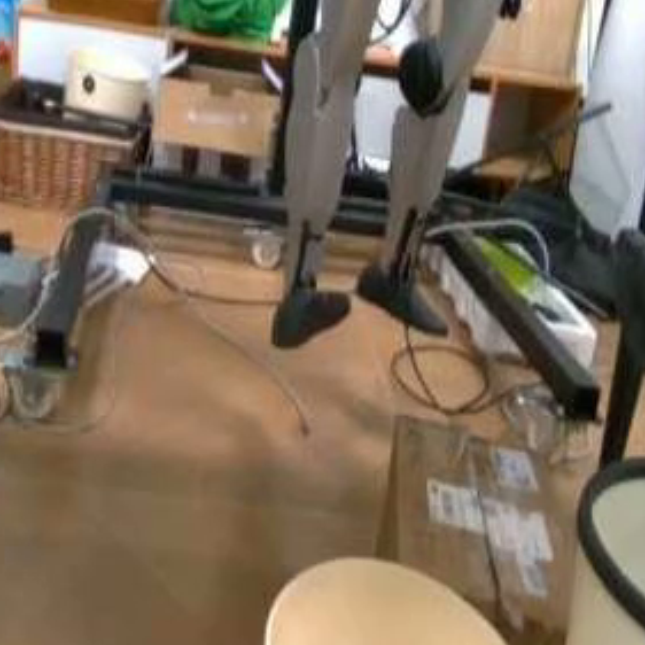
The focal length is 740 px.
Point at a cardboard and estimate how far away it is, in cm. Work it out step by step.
Position in the image: (212, 109)
Edge pixels: (159, 103), (273, 118)
Size in pixels = √((273 − 159)² + (118 − 103)²) = 115 px
Actual size ≈ 32.6 cm
Distance from the camera = focal length × actual size ÷ size in pixels = 740 × 32.6 ÷ 115 = 209.8 cm
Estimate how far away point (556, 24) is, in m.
2.35
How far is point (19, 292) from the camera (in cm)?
157.0
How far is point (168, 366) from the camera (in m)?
1.55
